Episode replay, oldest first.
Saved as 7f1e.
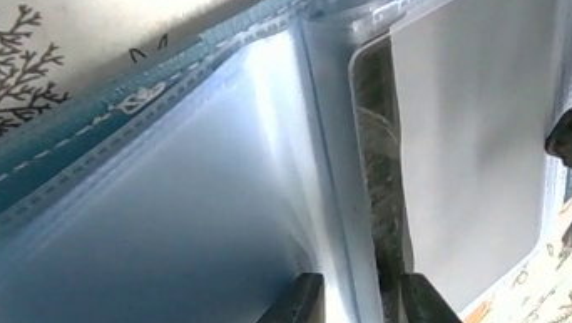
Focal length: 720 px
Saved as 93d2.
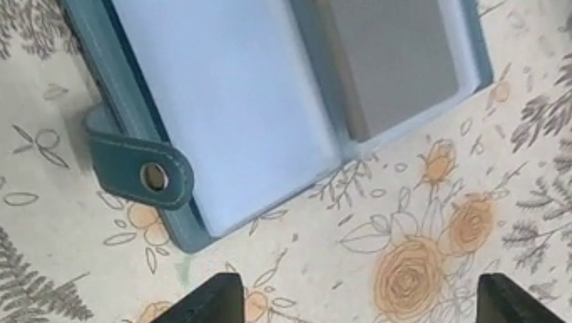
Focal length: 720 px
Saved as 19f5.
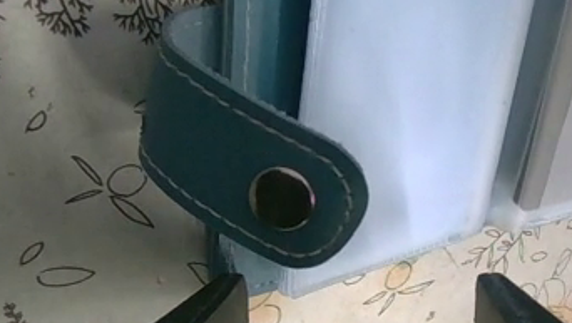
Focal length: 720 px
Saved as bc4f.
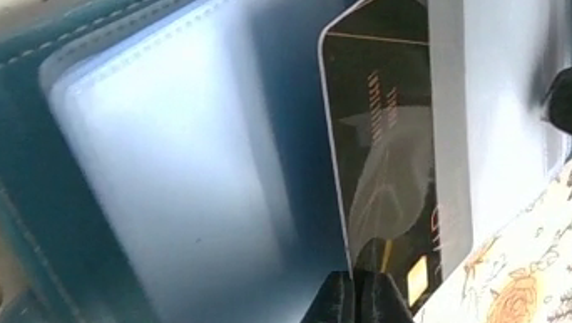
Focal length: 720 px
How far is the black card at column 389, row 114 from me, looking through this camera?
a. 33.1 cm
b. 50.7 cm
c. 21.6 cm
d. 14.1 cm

d

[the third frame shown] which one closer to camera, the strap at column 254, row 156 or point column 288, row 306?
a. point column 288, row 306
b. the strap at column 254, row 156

b

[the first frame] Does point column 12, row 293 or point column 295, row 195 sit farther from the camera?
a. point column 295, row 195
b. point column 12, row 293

a

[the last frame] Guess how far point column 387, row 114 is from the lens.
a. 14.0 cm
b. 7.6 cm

a

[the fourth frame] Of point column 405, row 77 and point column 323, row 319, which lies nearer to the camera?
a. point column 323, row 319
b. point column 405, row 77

a

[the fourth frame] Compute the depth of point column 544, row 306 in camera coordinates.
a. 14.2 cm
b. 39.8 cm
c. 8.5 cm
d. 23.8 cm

d

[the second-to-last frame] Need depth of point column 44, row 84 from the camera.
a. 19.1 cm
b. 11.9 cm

b

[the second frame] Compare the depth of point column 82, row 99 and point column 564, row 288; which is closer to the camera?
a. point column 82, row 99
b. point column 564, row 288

a

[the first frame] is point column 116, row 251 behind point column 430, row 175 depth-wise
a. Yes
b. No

b

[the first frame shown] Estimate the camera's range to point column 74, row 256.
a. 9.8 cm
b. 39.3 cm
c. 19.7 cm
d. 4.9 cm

a

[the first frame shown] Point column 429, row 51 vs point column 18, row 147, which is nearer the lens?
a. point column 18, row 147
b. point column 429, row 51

a

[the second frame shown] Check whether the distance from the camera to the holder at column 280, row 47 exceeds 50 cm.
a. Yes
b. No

b

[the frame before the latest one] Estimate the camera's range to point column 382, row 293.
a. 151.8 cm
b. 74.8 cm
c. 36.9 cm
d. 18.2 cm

d

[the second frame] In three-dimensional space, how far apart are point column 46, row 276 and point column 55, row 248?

1.0 cm

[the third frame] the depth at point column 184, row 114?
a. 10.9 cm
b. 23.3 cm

a

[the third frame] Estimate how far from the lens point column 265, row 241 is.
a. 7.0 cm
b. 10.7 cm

b

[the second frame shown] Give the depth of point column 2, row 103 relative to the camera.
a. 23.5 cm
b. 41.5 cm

a

